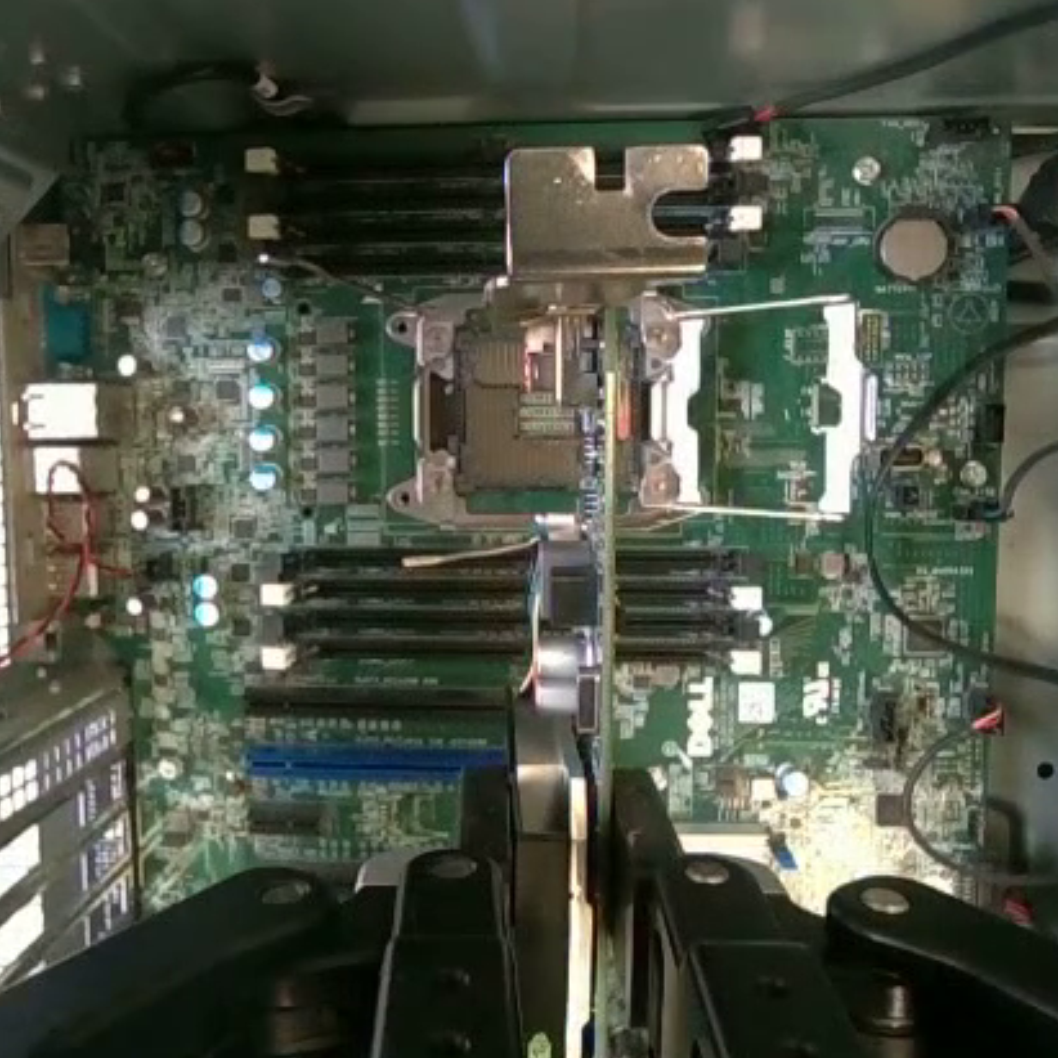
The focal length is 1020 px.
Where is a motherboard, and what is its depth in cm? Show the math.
Location: (330, 467)
Edge pixels: (102, 516), (964, 512)
Size in pixels = √((964 - 102)² + (516 - 512)²) = 862 px
Actual size ≈ 27.7 cm
Depth = focal length · actual size / size in pixels = 1020 · 27.7 / 862 = 32.8 cm
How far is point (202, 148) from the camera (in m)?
0.327
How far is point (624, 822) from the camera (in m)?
0.129
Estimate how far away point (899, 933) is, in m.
0.097
